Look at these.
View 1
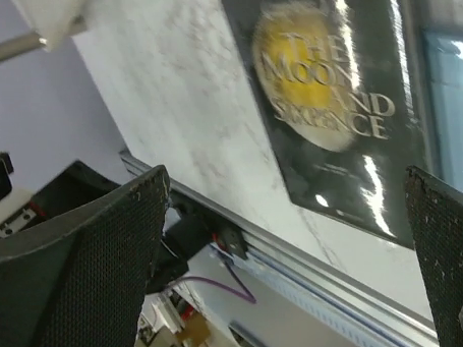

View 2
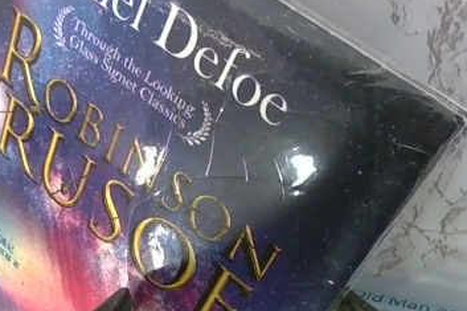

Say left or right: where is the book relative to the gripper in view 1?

right

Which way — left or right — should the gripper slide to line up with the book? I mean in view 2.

left

